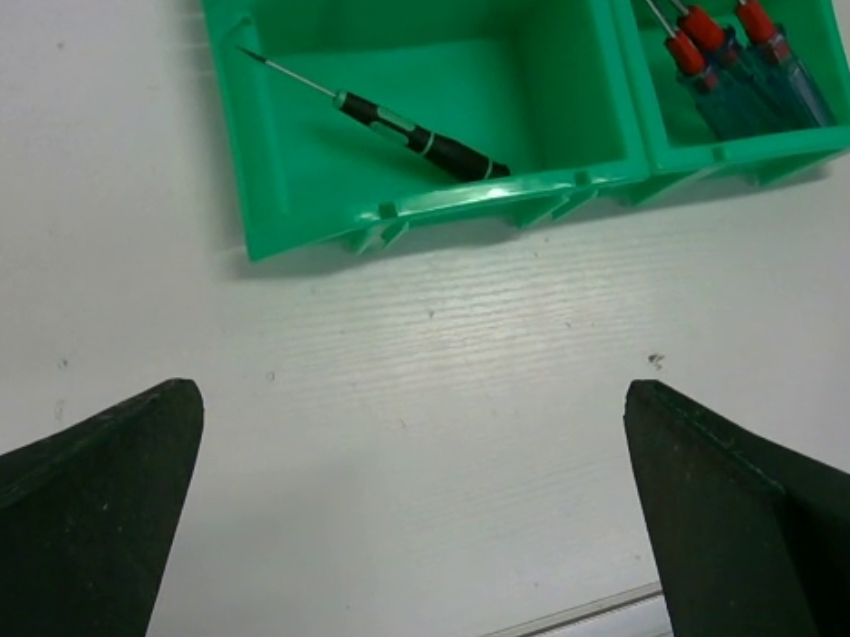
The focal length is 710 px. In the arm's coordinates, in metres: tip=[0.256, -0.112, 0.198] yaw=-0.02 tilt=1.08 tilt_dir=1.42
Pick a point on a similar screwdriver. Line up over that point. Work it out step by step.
Similar screwdriver: at (464, 162)
Going straight down, the gripper lands at: (326, 423)
Offset right in the picture ≈ 0.062 m
Offset up in the picture ≈ 0.128 m
Picture right, in the arm's axes = (cos(yaw), sin(yaw)) = (cos(-0.02), sin(-0.02)) = (1.000, -0.020)
Picture up, in the arm's axes = (-sin(yaw), cos(yaw)) = (0.020, 1.000)
Move = offset right × picture right + offset up × picture up = 0.062 × (1.000, -0.020) + 0.128 × (0.020, 1.000) = (0.065, 0.127) m
Target = tip + move = (0.256, -0.112) + (0.065, 0.127) = (0.321, 0.015) m
Length of the move = √(0.065² + 0.127²) = 0.143 m
Already lined up (within 0.02 m)? 0.143 ≥ 0.02, so no
